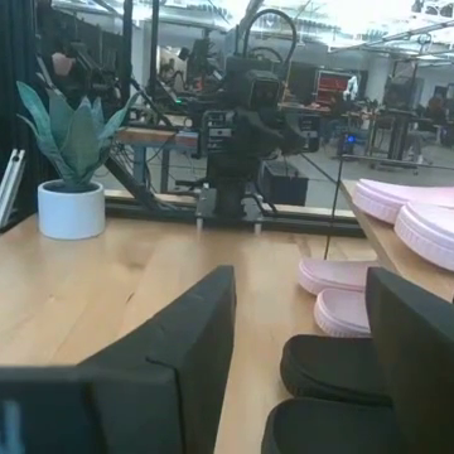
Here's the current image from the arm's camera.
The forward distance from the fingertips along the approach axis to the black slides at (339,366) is 20.8cm.
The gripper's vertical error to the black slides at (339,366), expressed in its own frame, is 19.3cm down.
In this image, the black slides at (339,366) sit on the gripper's right.
